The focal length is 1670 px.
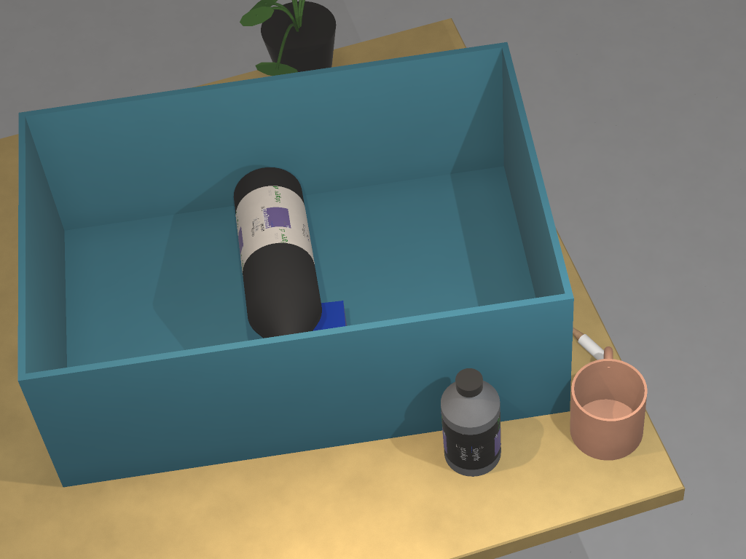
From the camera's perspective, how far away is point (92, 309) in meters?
2.104

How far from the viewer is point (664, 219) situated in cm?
312.4

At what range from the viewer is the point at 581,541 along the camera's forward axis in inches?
107.13

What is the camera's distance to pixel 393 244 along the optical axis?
2133mm

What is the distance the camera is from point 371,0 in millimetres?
3551

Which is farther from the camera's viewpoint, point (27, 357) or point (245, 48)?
point (245, 48)

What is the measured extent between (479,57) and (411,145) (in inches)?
6.54

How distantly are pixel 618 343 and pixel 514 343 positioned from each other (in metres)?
1.151

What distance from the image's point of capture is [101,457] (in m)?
1.911

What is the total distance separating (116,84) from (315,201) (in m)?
1.374

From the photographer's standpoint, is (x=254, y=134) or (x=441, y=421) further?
(x=254, y=134)

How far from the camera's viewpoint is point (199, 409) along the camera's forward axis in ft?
6.105

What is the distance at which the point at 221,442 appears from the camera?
6.296 feet

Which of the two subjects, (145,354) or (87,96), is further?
(87,96)

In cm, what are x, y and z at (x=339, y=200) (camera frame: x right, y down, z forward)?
(-4.4, -10.4, 218.6)

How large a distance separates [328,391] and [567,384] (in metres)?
0.278

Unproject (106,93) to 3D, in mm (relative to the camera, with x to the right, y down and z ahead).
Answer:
(-548, -383, 3436)
